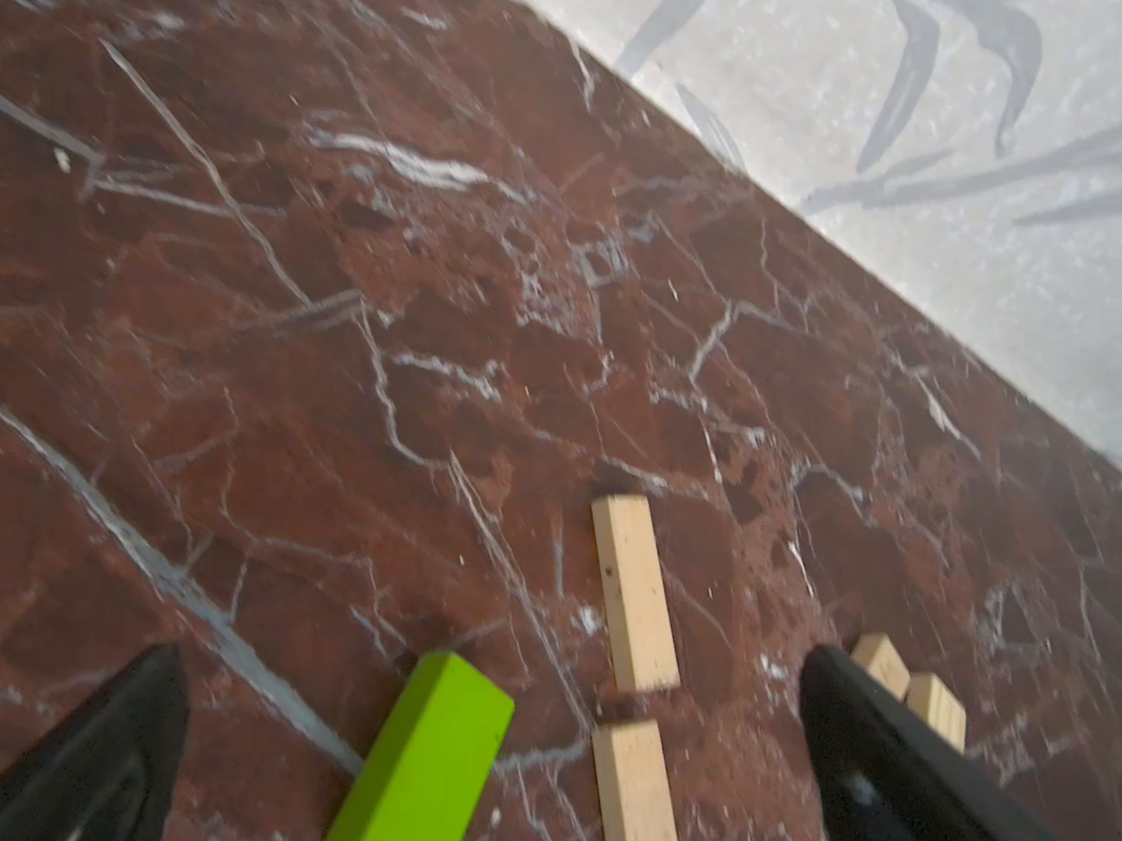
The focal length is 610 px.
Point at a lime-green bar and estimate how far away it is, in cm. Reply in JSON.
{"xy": [408, 808], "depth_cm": 18.7}
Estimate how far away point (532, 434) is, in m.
0.297
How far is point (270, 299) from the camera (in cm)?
25.9
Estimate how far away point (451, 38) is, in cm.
38.5
